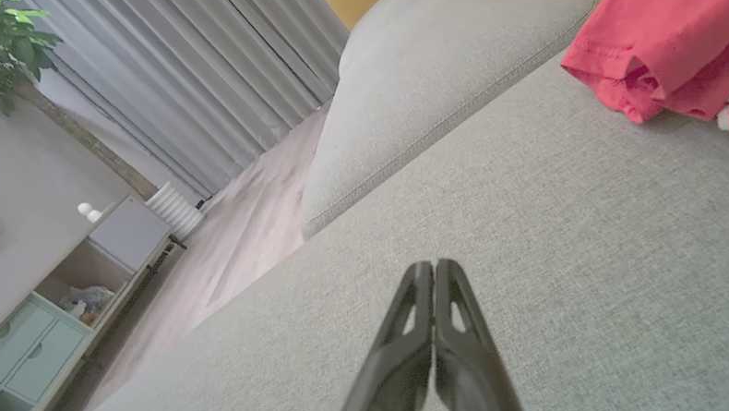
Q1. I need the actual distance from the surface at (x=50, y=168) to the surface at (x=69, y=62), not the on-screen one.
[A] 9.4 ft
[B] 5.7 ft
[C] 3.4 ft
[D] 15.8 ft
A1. [C]

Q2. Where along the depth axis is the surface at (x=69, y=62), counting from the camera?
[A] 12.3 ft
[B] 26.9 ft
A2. [A]

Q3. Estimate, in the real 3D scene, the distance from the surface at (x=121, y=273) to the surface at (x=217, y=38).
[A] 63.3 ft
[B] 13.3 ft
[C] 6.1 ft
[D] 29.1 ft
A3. [C]

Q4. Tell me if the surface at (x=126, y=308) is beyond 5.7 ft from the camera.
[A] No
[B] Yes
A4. [B]

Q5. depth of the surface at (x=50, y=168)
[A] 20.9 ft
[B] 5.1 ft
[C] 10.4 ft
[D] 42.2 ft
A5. [C]

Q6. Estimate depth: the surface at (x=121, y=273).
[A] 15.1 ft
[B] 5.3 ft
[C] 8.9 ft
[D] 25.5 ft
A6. [C]

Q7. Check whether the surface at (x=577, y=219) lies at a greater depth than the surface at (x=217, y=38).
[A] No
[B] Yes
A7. [A]

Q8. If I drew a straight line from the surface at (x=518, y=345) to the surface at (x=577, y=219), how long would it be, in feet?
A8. 0.2 ft

